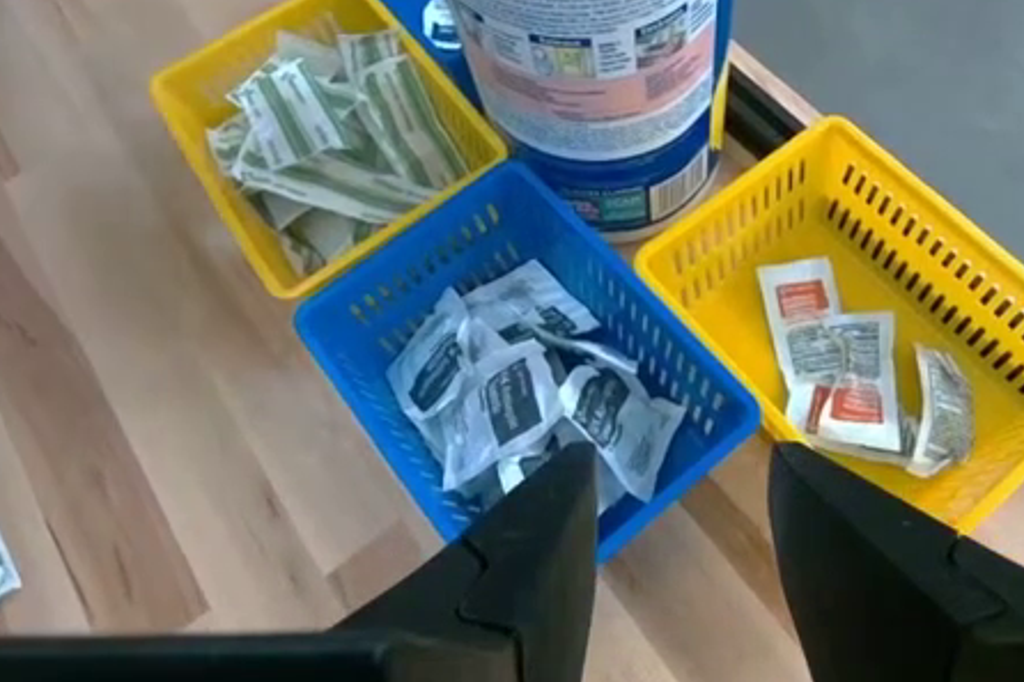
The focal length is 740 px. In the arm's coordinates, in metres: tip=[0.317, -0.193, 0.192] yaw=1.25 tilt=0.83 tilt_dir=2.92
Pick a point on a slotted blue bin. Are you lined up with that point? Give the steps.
Slotted blue bin: pixel (503, 226)
Where the gripper would land if it went straight down: (703, 620)
Offset right in the picture ≈ -0.080 m
Offset up in the picture ≈ 0.160 m
Picture right, in the arm's axes = (cos(yaw), sin(yaw)) = (cos(1.25), sin(1.25)) = (0.315, 0.949)
Picture up, in the arm's axes = (-sin(yaw), cos(yaw)) = (-0.949, 0.315)
Move = offset right × picture right + offset up × picture up = -0.080 × (0.315, 0.949) + 0.160 × (-0.949, 0.315) = (-0.177, -0.026) m
New position = tip + move = (0.317, -0.193) + (-0.177, -0.026) = (0.140, -0.219) m
Length of the move = √((-0.177)² + (-0.026)²) = 0.179 m
Lined up (within 0.02 m)? 0.179 ≥ 0.02, so no
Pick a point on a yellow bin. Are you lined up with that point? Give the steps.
Yellow bin: pixel (336, 10)
Where the gripper would land if it went straight down: (703, 620)
Offset right in the picture ≈ -0.170 m
Offset up in the picture ≈ 0.284 m
Picture right, in the arm's axes = (cos(yaw), sin(yaw)) = (cos(1.25), sin(1.25)) = (0.315, 0.949)
Picture up, in the arm's axes = (-sin(yaw), cos(yaw)) = (-0.949, 0.315)
Move = offset right × picture right + offset up × picture up = -0.170 × (0.315, 0.949) + 0.284 × (-0.949, 0.315) = (-0.323, -0.072) m
New position = tip + move = (0.317, -0.193) + (-0.323, -0.072) = (-0.006, -0.265) m
Length of the move = √((-0.323)² + (-0.072)²) = 0.331 m
Lined up (within 0.02 m)? 0.331 ≥ 0.02, so no
